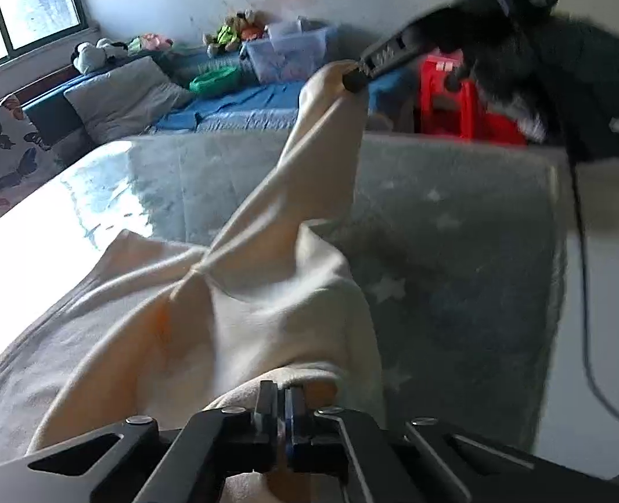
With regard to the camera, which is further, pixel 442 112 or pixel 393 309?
pixel 442 112

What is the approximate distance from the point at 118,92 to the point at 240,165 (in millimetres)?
1912

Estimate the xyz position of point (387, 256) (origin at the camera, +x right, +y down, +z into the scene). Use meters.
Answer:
(0.052, 0.003, 0.283)

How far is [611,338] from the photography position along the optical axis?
0.939 metres

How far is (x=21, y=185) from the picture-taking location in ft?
5.043

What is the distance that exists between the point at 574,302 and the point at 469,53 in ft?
3.598

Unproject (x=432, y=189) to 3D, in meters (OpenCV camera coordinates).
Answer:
(0.103, -0.053, 0.348)

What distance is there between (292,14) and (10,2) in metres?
1.953

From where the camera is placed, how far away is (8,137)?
1505 millimetres

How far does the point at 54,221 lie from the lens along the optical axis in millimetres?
453

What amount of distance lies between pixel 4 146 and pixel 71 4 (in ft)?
5.660

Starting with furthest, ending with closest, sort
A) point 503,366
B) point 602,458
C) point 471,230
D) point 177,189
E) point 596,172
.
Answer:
point 596,172 > point 602,458 > point 177,189 > point 471,230 > point 503,366

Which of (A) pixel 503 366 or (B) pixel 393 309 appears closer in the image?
(A) pixel 503 366

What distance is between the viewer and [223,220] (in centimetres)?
36.5

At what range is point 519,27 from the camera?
7.92 inches

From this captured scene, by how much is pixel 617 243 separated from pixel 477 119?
0.661m

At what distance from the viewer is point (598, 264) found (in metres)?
1.160

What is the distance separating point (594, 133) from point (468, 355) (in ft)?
0.540

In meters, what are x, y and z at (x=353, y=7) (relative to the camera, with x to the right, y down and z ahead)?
(0.237, -1.208, 1.869)

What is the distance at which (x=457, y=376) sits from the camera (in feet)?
0.641

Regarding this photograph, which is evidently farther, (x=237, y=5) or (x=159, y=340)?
(x=237, y=5)

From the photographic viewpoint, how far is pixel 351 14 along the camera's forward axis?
6.233 feet

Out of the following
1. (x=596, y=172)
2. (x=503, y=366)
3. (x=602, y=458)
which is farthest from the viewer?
(x=596, y=172)
